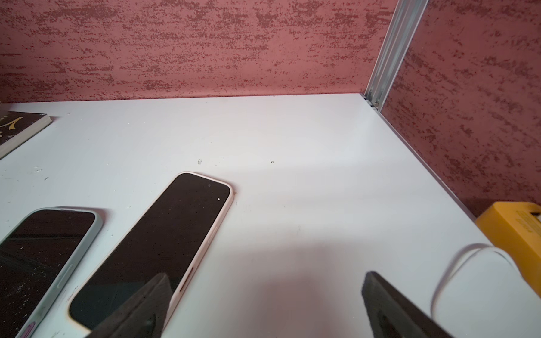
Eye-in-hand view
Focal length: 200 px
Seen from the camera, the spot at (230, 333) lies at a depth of 6.0 inches.
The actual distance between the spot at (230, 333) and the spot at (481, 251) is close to 9.6 inches.
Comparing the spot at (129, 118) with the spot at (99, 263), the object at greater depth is the spot at (129, 118).
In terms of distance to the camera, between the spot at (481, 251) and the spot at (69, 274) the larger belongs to the spot at (481, 251).
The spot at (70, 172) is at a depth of 10.1 inches.
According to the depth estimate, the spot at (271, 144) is 12.2 inches from the camera.
